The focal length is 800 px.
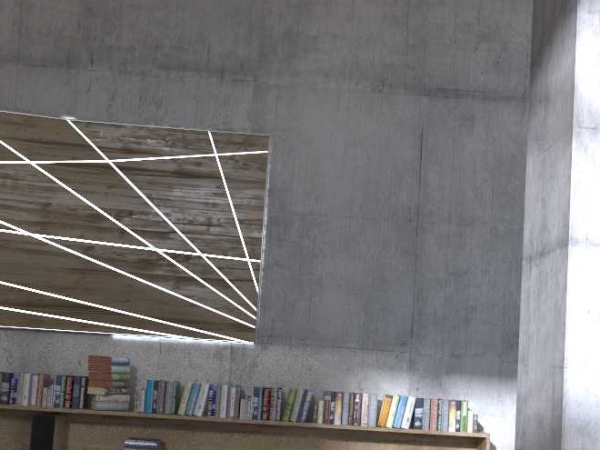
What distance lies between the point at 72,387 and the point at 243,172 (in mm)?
1923

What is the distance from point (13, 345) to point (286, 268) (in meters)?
2.01

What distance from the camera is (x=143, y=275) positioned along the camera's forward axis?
5682 mm

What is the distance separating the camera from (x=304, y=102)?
597cm

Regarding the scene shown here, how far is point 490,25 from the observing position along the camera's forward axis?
6.09 meters

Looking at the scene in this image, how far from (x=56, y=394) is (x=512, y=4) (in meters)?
4.34

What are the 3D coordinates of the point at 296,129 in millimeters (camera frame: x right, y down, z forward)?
(-22, -693, 5937)

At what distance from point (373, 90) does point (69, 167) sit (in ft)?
7.45

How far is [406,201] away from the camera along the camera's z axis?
5.85 metres

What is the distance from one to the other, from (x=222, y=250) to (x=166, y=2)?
6.23 ft

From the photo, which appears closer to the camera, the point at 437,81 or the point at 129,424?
the point at 129,424

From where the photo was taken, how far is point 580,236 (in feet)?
7.76

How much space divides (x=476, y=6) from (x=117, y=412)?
3932mm

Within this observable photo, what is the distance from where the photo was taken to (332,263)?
5.77m

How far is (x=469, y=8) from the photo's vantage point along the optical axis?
6.11 metres

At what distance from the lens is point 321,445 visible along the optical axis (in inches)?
218

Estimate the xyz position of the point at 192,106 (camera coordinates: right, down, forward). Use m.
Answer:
(-0.79, -0.86, 5.95)

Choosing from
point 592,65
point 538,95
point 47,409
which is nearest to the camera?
point 592,65

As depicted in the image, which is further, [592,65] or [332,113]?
[332,113]

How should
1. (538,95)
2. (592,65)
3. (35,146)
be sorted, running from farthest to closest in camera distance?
1. (35,146)
2. (538,95)
3. (592,65)

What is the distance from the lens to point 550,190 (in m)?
2.59

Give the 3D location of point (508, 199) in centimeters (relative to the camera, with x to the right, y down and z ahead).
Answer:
(153, -18, 586)

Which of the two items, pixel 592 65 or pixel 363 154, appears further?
pixel 363 154
